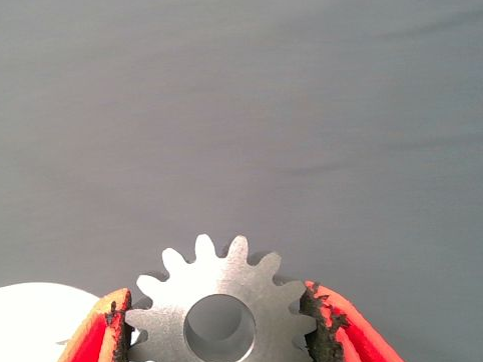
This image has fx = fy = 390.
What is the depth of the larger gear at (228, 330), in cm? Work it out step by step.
Actual span ≈ 3.6 cm
Endpoints: (146, 339), (315, 321)
Apparent span = √((315 - 146)² + (339 - 321)²) = 170 px
Distance = focal length · actual span / apparent span = 390 · 3.6 / 170 = 8.3 cm
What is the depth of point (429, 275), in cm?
18.3
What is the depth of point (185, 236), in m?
0.211
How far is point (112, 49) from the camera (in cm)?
25.4
